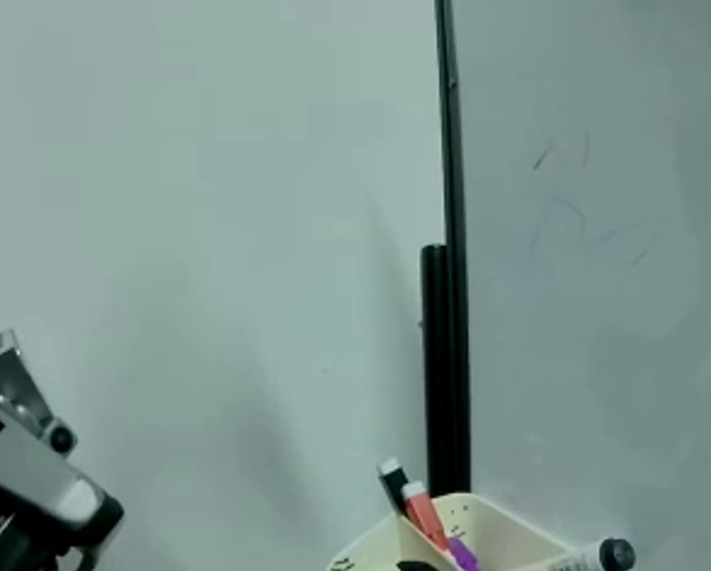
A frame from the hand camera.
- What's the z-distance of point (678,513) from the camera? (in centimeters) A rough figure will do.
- 7 cm.
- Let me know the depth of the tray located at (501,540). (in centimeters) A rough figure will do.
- It's roughly 16 cm from the lens.
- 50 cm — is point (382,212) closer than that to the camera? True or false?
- false
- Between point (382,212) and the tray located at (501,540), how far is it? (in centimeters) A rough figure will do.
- Around 68 cm, point to point.
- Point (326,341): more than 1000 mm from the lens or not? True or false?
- false
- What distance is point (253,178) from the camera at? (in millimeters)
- Roughly 700 mm from the viewpoint.
